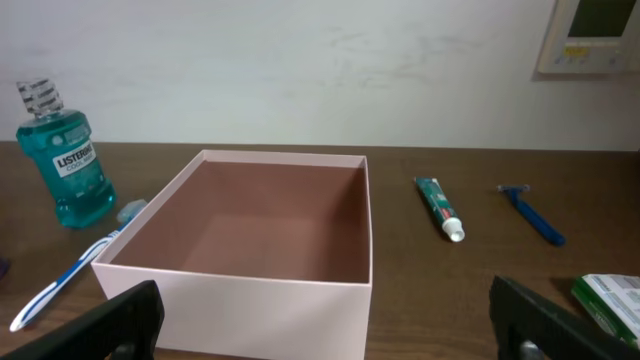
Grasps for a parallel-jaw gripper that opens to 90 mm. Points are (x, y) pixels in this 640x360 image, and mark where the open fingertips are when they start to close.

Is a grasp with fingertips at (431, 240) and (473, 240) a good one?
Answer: No

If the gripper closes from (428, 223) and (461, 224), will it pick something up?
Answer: Yes

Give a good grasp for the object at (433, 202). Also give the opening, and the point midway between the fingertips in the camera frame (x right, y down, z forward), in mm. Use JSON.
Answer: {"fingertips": [[417, 206], [452, 203]], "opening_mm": 49, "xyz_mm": [160, 36, 439]}

